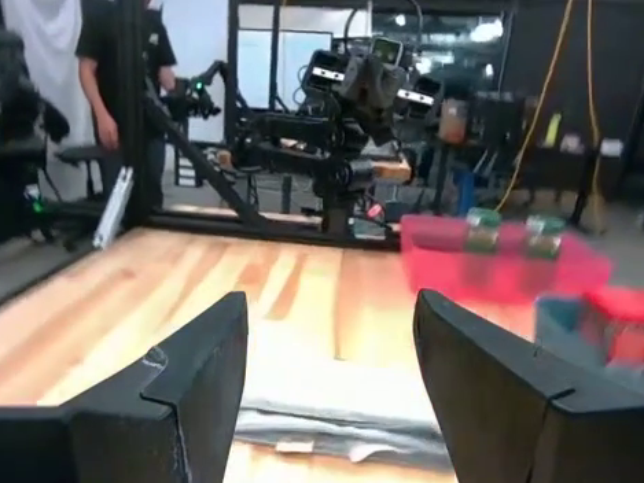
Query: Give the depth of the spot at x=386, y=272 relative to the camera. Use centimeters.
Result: 69.2cm
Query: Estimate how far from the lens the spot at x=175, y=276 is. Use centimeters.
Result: 60.9cm
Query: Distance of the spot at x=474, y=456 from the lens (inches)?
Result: 3.2in
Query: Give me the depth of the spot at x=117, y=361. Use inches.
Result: 16.1in
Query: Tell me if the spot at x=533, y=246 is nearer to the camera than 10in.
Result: No
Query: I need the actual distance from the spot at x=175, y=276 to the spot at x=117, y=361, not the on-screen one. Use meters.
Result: 0.211m
